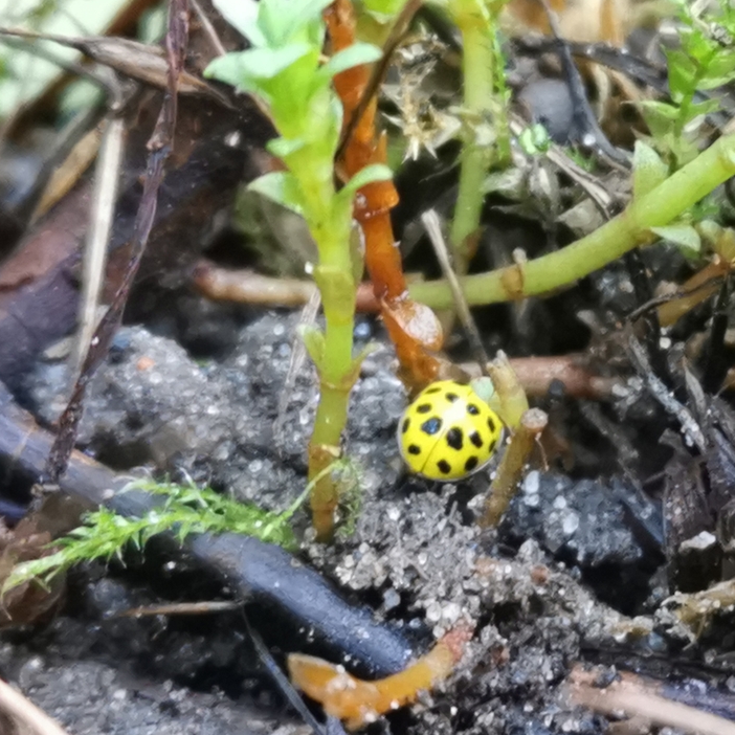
<question>Please report the distance between the lens and the orange-brown stem seen at column 379, row 692. (in centimeters)</question>
<answer>4.7</answer>
<question>In this picture, how far from the camera is the yellow ladybird seen at column 447, row 431 in centimeters?</question>
<answer>5.3</answer>
<question>For the log: distance between the orange-brown stem seen at column 379, row 692 and the green plant stem seen at column 661, row 197 in centimeters?</question>
<answer>2.2</answer>
<question>How far away does pixel column 275, row 547 sit from the point where this was shot in centimeters?</question>
<answer>5.1</answer>
<question>Check whether the distance from the camera to the green plant stem seen at column 661, row 197 is below 10 cm.</question>
<answer>yes</answer>
<question>How far from the camera would you say the thin brown twig seen at column 101, row 229 is in centimeters?</question>
<answer>5.7</answer>
<question>How far away from the viewer does pixel column 482, row 617 sit in centimeters?</question>
<answer>5.0</answer>
